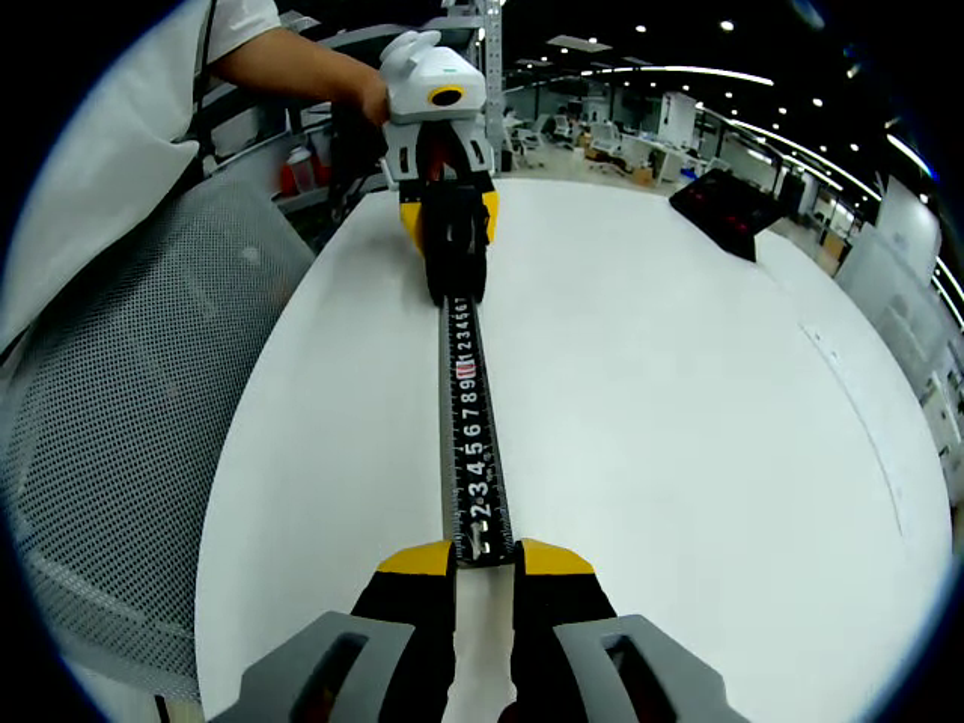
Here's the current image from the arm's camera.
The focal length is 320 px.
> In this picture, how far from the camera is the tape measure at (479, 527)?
About 117 millimeters from the camera.
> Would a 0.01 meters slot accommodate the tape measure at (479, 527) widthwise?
No
